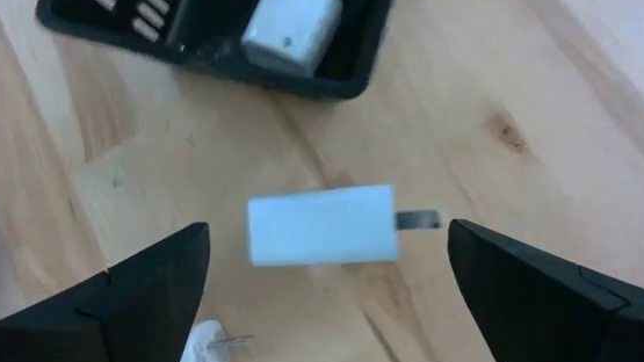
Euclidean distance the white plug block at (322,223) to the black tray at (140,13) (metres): 0.114
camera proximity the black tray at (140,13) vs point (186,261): point (186,261)
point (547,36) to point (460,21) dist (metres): 0.034
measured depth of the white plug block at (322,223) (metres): 0.118
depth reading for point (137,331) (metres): 0.067
